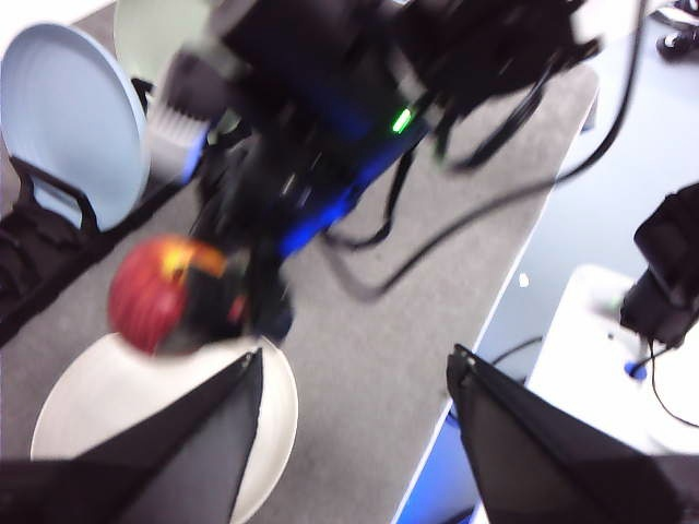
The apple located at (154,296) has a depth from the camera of 23.3 centimetres.
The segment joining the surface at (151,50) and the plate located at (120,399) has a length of 40.2 centimetres.
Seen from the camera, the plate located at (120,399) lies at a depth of 41.9 centimetres.
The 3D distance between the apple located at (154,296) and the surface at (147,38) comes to 46.7 centimetres.
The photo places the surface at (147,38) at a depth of 57.9 centimetres.
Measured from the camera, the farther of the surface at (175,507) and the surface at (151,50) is the surface at (151,50).
